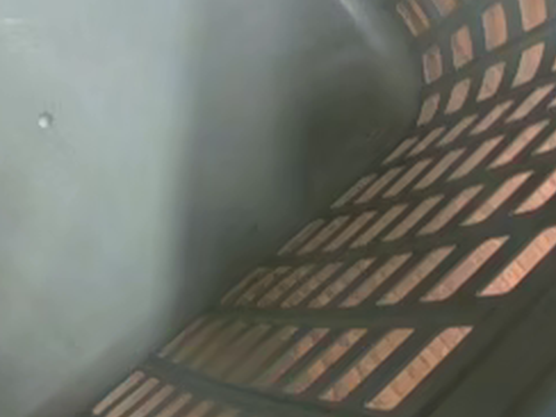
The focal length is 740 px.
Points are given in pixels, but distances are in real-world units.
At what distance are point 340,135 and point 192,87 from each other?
8.2cm

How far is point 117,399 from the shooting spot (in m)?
0.29

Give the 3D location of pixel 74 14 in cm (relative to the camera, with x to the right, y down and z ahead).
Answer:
(-10.0, -9.4, 36.1)

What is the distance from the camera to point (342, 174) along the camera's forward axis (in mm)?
392

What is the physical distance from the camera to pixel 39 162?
342mm

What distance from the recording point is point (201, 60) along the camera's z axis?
37.9 centimetres

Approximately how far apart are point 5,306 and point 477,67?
0.817 ft

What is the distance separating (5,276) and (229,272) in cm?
10.5

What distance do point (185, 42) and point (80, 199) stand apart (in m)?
0.10

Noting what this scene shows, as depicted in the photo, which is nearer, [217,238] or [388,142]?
[217,238]

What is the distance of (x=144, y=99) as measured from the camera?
36.6 centimetres

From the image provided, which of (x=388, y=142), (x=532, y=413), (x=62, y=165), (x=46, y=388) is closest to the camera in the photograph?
(x=532, y=413)

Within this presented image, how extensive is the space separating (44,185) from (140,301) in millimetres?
71

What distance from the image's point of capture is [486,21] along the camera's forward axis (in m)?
0.36

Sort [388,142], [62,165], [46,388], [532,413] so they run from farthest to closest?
[388,142] → [62,165] → [46,388] → [532,413]

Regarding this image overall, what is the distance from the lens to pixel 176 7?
380mm

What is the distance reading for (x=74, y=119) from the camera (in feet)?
1.15

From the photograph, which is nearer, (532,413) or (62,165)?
(532,413)

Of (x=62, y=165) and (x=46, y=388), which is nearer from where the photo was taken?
(x=46, y=388)

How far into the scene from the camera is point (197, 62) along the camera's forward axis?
1.240 ft

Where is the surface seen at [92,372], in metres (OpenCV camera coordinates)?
(-0.086, 0.075, 0.331)

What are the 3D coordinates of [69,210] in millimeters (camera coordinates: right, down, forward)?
(-98, 1, 342)

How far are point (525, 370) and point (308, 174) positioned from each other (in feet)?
0.88
